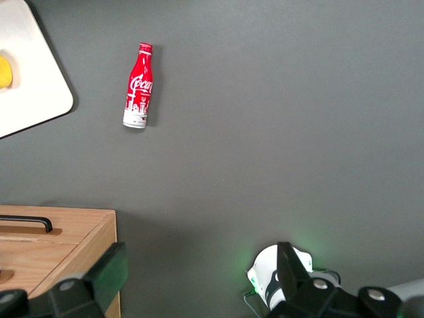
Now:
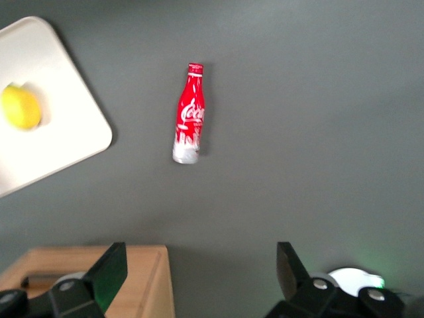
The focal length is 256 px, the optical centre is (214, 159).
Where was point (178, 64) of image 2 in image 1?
[133, 45]
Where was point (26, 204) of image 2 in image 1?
out of view
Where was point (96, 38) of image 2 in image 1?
[66, 18]
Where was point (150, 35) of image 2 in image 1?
[111, 19]
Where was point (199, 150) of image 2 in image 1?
[145, 117]
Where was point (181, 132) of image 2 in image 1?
[130, 100]
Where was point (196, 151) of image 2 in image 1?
[142, 118]
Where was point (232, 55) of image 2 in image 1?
[178, 40]
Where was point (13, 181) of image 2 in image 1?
out of view
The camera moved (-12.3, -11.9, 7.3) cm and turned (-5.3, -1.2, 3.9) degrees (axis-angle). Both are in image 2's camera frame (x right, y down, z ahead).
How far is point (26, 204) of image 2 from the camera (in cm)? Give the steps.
Same point in image 1: out of view, so can't triangulate
Estimated depth ≈ 55.6 cm
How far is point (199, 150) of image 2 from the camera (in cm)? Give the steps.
Same point in image 1: (145, 117)
Lens distortion: small
Corrected for the turn = (145, 117) rotated by (5.3, 1.2, -3.9) degrees = (146, 97)
Parallax in x = 146 - 199 = -53 px
Pixels from centre = 146 - 214 = -68 px
Depth = (focal length × move right - pixels from centre × move ahead) / parallax = (256 × (-12.3) - (-68) × 7.3) / (-53) = (-3148.8 - (-496.4)) / (-53) = -2652.4 / (-53) = 50.0 cm
